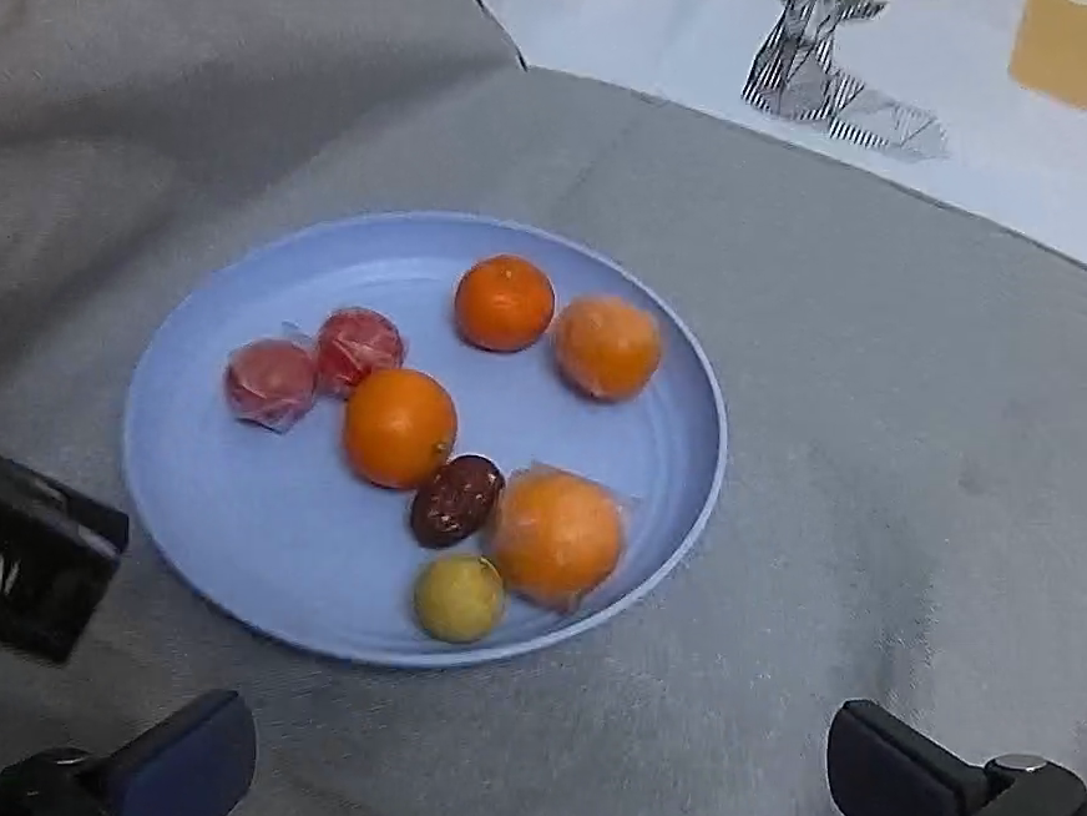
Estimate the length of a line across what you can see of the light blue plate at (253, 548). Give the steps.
Physical size ≈ 19.8 cm
Edges: (122, 441), (728, 441)
Apparent size = 728 − 122 = 606 px
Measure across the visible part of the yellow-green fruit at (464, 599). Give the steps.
Physical size ≈ 2.8 cm
Edges: (411, 599), (507, 599)
Apparent size = 507 − 411 = 96 px
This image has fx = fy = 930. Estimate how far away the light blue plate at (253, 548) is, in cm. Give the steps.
Depth = focal length × physical size / apparent size = 930 × 19.8 / 606 = 30.4 cm
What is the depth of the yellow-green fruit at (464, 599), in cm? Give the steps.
Depth = focal length × physical size / apparent size = 930 × 2.8 / 96 = 27.1 cm
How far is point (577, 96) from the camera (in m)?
0.487
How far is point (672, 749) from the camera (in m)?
0.258
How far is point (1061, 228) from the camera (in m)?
0.456
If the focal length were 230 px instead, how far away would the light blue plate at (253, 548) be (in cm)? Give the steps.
Depth = focal length × physical size / apparent size = 230 × 19.8 / 606 = 7.5 cm
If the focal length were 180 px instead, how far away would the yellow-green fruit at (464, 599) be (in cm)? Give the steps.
Depth = focal length × physical size / apparent size = 180 × 2.8 / 96 = 5.2 cm
